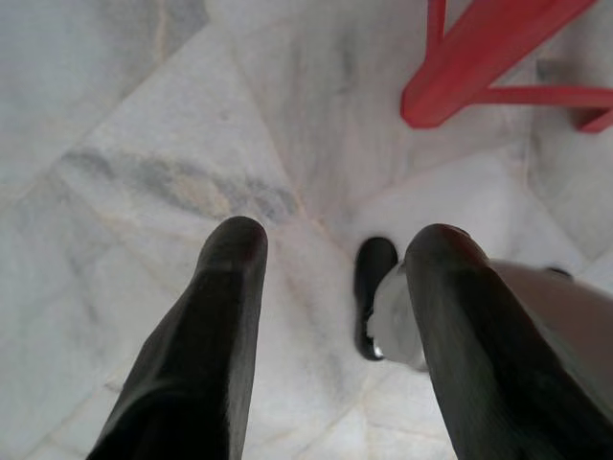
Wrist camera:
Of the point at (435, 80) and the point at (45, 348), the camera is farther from the point at (45, 348).
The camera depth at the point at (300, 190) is 63.4cm.
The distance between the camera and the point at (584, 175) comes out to 63.3cm.
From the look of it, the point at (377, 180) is 63.2cm from the camera.
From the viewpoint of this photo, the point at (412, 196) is 63.2cm away.
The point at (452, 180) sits 63.1cm from the camera.
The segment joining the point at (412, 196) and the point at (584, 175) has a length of 29.1cm.
